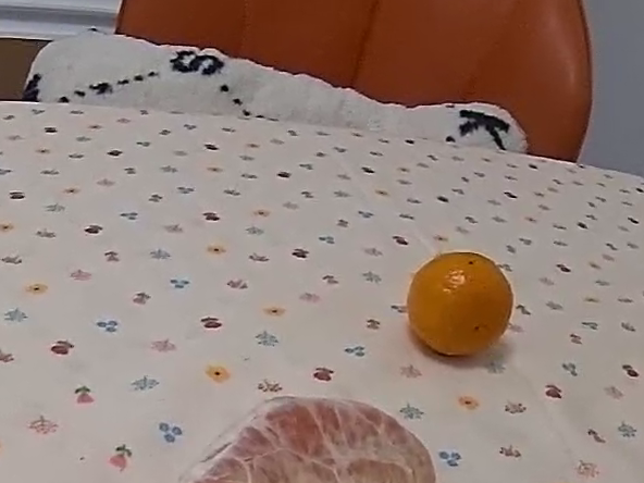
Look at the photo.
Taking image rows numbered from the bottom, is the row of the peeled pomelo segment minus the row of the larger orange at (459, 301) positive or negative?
negative
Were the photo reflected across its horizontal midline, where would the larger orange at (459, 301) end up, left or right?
right
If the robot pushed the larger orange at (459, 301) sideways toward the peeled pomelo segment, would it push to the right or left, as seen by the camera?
left
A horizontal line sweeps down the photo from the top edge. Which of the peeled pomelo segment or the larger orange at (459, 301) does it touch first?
the larger orange
